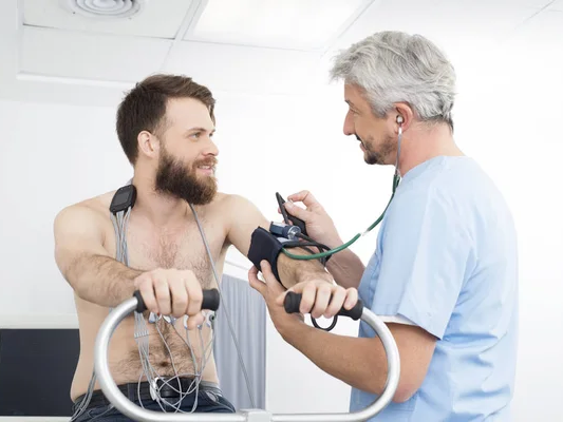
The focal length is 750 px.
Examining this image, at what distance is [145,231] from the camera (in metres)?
2.07

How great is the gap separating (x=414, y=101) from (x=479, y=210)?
283 millimetres

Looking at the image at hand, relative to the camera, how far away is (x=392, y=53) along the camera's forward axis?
158 centimetres

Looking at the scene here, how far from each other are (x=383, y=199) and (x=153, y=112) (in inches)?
109

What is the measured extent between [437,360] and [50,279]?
3190 millimetres

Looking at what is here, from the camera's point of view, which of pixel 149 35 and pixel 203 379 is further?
pixel 149 35

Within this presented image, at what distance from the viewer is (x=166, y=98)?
7.23 feet

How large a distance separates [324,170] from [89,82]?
1.54m

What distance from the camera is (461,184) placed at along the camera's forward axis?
143cm

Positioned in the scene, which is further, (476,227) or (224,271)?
(224,271)

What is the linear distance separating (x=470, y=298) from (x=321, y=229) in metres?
0.53

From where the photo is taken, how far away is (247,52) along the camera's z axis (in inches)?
145

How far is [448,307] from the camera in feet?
4.43

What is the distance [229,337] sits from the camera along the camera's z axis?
3.33 meters

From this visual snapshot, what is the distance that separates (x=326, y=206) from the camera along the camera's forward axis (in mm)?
4673

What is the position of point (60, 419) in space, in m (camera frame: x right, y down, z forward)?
(-0.95, 0.89, 3.20)

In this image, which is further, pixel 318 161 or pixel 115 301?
pixel 318 161

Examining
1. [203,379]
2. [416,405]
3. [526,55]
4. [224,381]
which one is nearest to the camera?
[416,405]

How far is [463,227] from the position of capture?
139 centimetres

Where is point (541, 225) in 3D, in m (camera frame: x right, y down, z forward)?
(1.60, 0.09, 4.64)

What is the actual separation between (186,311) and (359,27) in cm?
271

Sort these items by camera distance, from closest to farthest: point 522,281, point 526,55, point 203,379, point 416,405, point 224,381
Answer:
point 416,405, point 203,379, point 224,381, point 526,55, point 522,281

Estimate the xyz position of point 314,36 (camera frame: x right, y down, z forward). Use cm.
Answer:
(15, -82, 353)
